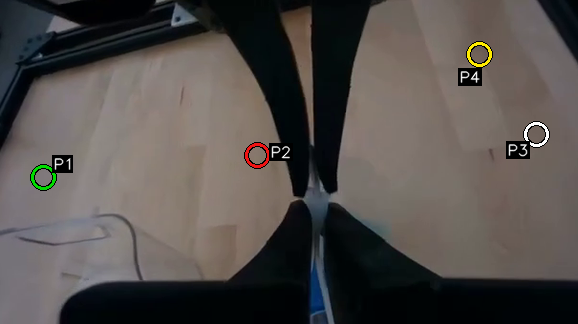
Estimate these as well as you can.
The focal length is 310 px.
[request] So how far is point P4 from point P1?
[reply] 545 mm
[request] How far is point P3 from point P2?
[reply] 257 mm
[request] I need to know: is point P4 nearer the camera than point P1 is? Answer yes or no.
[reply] Yes
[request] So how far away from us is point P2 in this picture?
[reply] 332 mm
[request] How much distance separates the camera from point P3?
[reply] 267 mm
